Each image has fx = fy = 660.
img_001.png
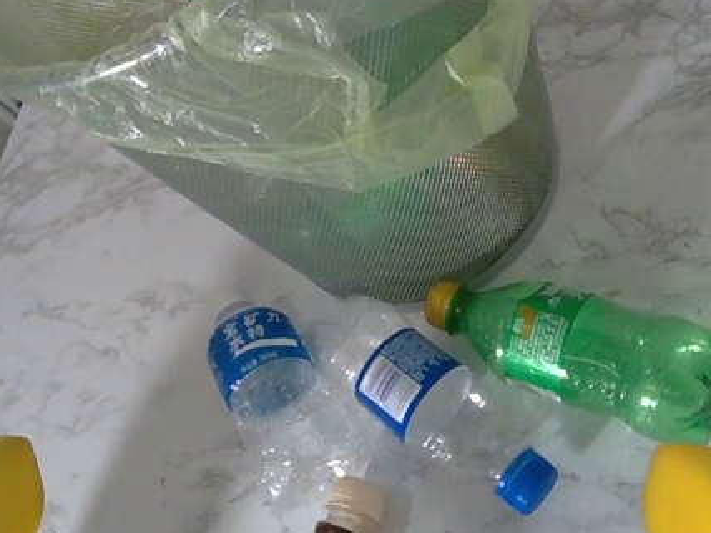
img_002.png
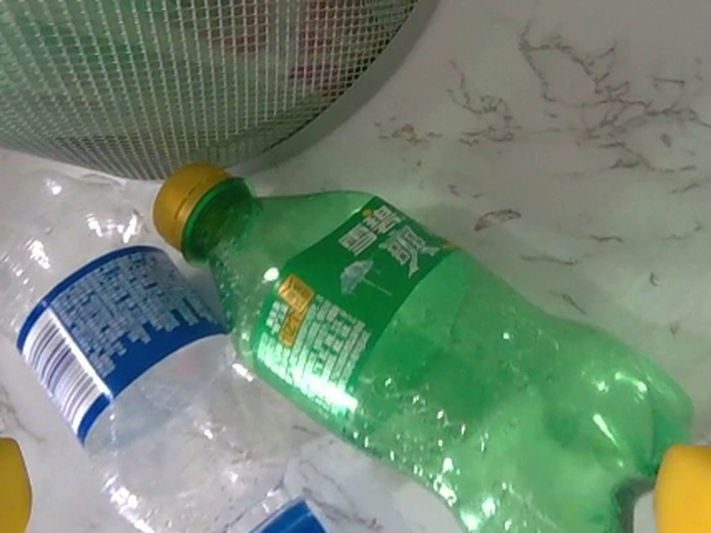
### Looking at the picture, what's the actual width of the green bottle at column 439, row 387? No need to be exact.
approximately 57 mm

